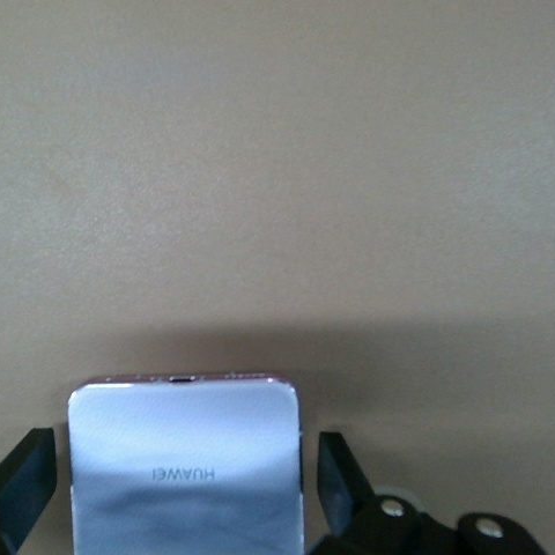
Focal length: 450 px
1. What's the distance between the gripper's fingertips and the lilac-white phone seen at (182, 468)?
2.4 centimeters away.
